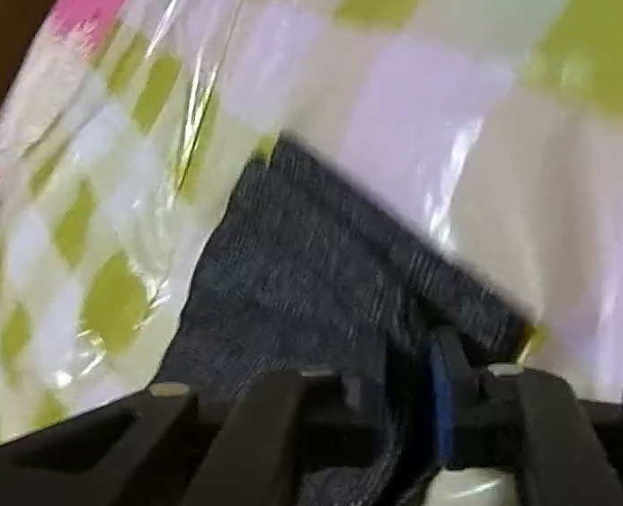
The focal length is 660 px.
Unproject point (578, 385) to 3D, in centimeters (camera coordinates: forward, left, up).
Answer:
(14.5, -6.1, -3.2)

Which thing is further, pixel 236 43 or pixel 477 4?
pixel 236 43

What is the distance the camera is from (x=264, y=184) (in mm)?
263

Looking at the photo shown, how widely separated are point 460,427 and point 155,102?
1.268 ft

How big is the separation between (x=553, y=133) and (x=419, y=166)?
0.05m

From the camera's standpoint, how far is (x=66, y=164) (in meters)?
0.52

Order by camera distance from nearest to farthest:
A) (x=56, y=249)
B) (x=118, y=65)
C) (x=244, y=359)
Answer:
(x=244, y=359), (x=56, y=249), (x=118, y=65)

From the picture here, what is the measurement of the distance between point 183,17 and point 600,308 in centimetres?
39.2

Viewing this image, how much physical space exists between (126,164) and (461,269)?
0.32m

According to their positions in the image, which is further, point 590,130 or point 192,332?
point 192,332

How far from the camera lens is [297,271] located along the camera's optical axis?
0.23 m

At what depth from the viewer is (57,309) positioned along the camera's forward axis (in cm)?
43.9

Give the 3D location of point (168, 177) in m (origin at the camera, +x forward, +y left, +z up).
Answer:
(0.381, 0.083, 0.042)

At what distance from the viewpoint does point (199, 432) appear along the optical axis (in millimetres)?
90

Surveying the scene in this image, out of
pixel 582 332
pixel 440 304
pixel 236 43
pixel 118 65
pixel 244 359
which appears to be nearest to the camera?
pixel 582 332

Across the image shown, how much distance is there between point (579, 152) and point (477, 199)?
34 mm

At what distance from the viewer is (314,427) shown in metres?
0.10

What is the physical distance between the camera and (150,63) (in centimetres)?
48.1

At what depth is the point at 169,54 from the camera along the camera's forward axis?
449 mm

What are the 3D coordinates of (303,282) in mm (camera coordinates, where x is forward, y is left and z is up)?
(231, 3, -10)

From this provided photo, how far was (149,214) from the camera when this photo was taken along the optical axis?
0.38 m

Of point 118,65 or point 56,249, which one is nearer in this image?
point 56,249

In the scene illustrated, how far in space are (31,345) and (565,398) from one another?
0.44m
